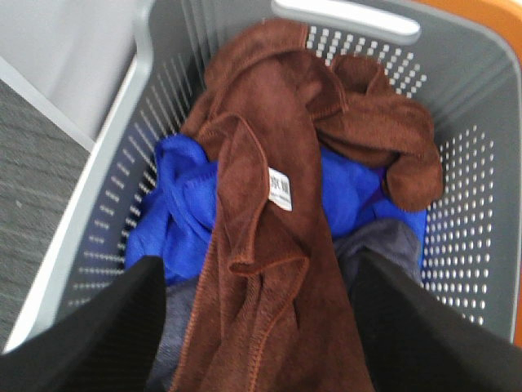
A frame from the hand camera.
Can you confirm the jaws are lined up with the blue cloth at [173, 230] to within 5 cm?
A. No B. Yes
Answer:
A
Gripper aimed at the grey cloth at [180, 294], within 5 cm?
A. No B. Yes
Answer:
A
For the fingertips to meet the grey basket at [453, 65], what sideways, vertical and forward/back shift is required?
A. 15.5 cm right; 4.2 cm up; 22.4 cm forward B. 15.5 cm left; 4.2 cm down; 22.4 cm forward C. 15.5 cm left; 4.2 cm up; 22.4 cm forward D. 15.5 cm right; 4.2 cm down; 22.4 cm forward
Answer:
A
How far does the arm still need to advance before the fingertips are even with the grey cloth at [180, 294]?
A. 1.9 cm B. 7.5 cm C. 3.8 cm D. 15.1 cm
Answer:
D
